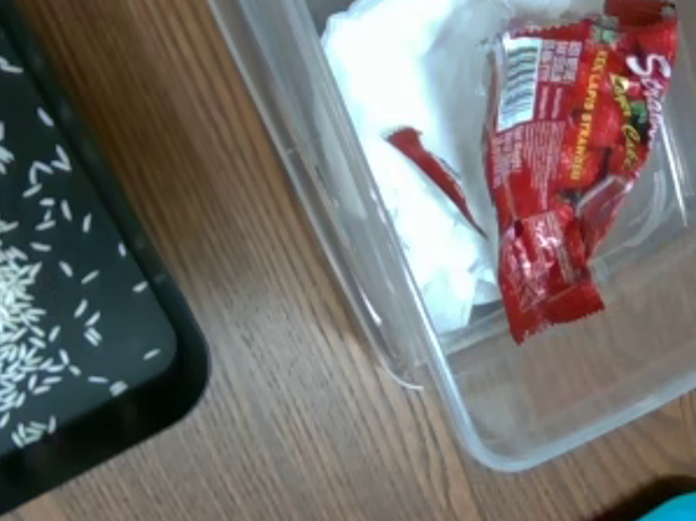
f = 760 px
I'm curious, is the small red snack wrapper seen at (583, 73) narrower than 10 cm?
Yes
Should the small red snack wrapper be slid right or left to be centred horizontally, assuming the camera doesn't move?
Left
